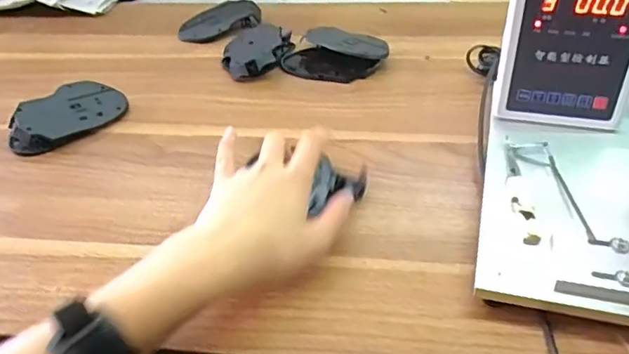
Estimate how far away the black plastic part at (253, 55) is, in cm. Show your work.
Edge pixels: (229, 75), (289, 29)
Real size ≈ 9.3 cm
Size in the image = √((289 - 229)² + (75 - 29)²) = 76 px
Focal length ≈ 540 px
Depth = focal length × real size / size in the image = 540 × 9.3 / 76 = 66.1 cm
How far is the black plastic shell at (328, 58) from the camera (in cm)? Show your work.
Edge pixels: (283, 56), (378, 67)
Real size ≈ 11.4 cm
Size in the image = √((378 - 283)² + (67 - 56)²) = 96 px
Depth = focal length × real size / size in the image = 540 × 11.4 / 96 = 64.1 cm
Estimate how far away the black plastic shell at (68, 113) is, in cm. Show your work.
Edge pixels: (8, 145), (126, 96)
Real size ≈ 13.6 cm
Size in the image = √((126 - 8)² + (145 - 96)²) = 128 px
Depth = focal length × real size / size in the image = 540 × 13.6 / 128 = 57.4 cm
